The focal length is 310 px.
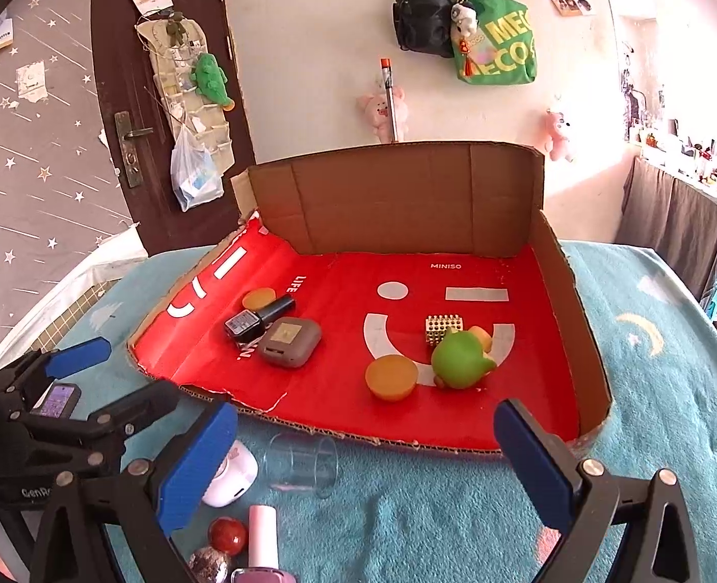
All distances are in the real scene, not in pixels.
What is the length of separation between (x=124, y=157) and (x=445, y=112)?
120.3cm

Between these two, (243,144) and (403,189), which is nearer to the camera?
(403,189)

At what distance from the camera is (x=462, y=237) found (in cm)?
35.0

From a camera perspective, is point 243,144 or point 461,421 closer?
point 461,421

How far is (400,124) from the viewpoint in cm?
112.0

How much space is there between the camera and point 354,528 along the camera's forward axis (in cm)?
14.5

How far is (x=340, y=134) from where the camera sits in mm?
1282

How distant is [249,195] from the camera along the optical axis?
1.290ft

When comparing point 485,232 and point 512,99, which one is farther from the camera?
point 512,99

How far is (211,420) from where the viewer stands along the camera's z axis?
8.9 cm

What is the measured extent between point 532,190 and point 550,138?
1080 millimetres

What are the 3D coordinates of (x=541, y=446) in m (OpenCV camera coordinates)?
(0.052, 0.043, 0.070)

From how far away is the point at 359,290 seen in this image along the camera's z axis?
0.336 metres

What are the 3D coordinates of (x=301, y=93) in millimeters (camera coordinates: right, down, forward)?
(-256, -896, 1192)

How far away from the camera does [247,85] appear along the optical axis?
1202mm

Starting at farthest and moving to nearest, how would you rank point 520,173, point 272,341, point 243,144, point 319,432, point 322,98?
1. point 243,144
2. point 322,98
3. point 520,173
4. point 272,341
5. point 319,432

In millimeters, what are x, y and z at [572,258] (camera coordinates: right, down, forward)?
(280, -48, 342)

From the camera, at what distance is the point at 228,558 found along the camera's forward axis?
4.65 inches

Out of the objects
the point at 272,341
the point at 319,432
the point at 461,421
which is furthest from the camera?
the point at 272,341

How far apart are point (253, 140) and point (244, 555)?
63.47 inches

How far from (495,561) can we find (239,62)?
5.725ft

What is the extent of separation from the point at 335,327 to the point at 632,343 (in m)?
0.295

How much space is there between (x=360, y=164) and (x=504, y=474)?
32.8 centimetres
